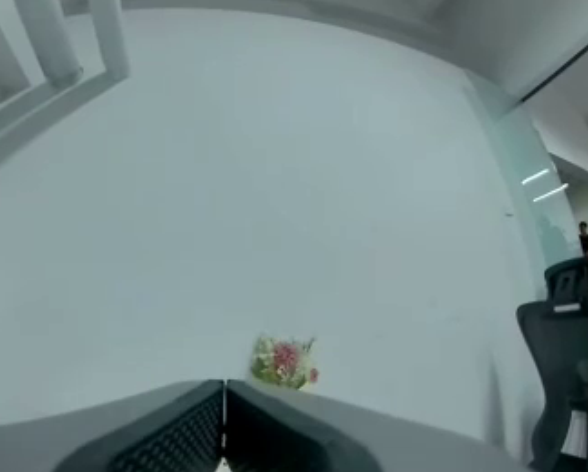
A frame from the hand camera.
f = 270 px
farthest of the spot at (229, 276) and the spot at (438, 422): The spot at (438, 422).
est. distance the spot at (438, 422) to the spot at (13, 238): 143.3 centimeters.
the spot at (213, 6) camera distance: 124.9 centimeters.
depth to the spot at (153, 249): 63.1 centimeters.
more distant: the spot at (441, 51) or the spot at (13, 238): The spot at (441, 51).
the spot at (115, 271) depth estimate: 57.7 centimeters.
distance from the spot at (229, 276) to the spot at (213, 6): 154.0 centimeters.
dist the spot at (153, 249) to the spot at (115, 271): 11.3 centimeters.
